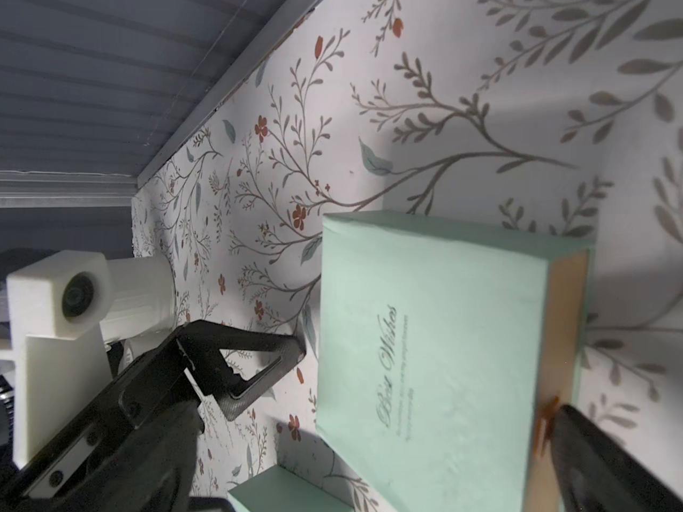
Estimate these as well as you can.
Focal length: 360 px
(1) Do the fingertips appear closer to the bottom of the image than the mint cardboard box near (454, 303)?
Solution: Yes.
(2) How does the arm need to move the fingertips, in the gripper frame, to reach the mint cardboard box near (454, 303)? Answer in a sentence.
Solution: It needs 2.0 centimeters right, 2.6 centimeters up and 1.5 centimeters forward.
